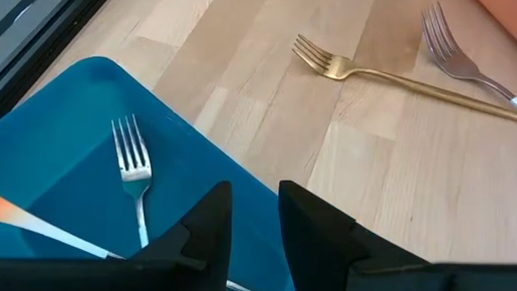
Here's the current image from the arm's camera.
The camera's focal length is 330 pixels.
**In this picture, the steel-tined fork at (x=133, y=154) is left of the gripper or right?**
Left.

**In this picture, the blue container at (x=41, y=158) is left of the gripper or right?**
Left.

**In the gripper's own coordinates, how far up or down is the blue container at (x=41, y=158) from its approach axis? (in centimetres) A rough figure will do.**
Down by 3 centimetres.

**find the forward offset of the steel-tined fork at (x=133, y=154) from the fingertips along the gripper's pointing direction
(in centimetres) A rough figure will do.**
12 centimetres.

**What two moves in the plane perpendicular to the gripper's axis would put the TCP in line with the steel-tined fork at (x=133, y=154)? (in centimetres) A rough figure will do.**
Left by 8 centimetres / down by 4 centimetres.

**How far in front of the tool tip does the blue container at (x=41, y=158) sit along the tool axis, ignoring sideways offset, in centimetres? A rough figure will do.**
10 centimetres.

